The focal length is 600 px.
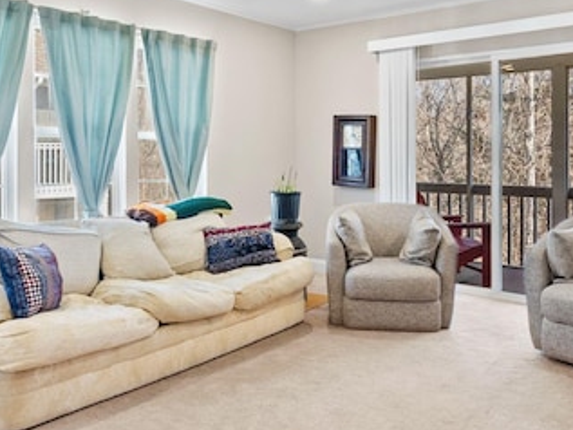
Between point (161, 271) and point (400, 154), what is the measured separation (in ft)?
8.44

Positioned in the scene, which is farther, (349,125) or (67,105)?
(349,125)

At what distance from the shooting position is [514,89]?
16.7 feet

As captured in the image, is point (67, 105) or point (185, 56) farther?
point (185, 56)

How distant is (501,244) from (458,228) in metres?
0.47

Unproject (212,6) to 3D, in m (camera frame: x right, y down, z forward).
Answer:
(-0.64, -1.80, 4.96)

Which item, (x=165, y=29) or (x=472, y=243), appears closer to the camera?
(x=165, y=29)

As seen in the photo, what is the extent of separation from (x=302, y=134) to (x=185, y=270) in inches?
100

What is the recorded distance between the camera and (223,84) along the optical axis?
17.0 feet

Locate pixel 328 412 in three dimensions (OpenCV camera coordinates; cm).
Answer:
(18, 91, 291)

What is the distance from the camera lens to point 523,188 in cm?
535

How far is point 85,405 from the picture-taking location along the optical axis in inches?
112

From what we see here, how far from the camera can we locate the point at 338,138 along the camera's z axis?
574 cm

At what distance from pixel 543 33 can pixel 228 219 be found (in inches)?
117

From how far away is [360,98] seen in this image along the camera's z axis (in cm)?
562

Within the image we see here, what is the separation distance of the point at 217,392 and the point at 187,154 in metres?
2.17

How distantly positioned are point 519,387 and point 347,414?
998mm

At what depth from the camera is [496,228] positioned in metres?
5.13

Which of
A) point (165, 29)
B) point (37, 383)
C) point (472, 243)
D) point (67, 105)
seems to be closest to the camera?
point (37, 383)

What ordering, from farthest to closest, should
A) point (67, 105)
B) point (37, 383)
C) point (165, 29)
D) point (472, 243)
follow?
point (472, 243), point (165, 29), point (67, 105), point (37, 383)

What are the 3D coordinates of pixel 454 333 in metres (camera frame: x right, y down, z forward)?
(1.11, 0.78, 4.20)

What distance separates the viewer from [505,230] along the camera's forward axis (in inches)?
217

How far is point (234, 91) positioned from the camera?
5297 mm
